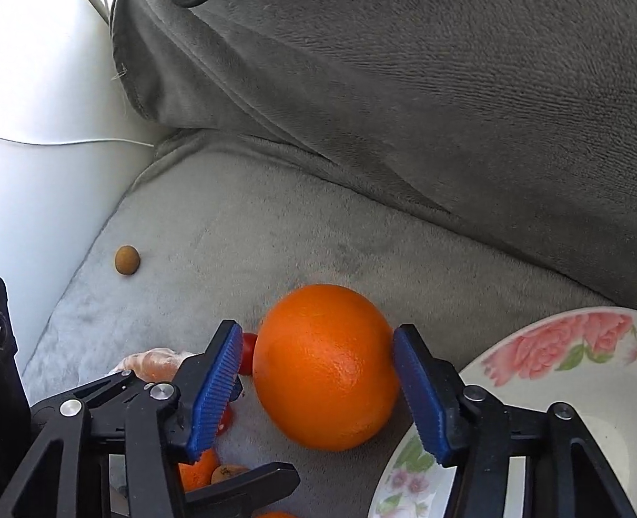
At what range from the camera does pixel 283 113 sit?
7.14 inches

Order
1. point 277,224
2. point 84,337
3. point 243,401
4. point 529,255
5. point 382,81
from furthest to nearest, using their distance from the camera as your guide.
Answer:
point 84,337 → point 277,224 → point 243,401 → point 529,255 → point 382,81

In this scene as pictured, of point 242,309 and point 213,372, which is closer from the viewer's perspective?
point 213,372

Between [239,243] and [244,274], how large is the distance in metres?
0.027

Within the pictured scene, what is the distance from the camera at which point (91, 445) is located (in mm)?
57

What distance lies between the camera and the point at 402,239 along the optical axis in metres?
0.186

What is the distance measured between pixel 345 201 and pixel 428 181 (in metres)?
0.064

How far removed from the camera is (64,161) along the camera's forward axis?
27.1 centimetres

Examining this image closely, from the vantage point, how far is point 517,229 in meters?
0.138

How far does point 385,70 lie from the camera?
0.327 ft

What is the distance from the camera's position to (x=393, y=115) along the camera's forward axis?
0.425 feet

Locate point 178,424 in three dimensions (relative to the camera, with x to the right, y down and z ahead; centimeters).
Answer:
(-3.5, 4.1, 6.8)

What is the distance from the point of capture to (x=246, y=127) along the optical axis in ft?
0.838

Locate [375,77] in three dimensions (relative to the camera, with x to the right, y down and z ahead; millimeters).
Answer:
(22, -68, 108)

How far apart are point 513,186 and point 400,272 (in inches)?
3.16

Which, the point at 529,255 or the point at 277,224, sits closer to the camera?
the point at 529,255

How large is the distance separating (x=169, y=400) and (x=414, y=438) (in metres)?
0.092

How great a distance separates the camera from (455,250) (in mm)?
171

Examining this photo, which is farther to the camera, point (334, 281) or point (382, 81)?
point (334, 281)

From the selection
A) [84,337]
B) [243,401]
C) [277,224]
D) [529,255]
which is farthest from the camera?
[84,337]

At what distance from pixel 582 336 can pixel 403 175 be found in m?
0.129

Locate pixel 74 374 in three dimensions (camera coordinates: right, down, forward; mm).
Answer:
(-236, 116, 235)

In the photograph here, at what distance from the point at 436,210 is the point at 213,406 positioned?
0.162 meters
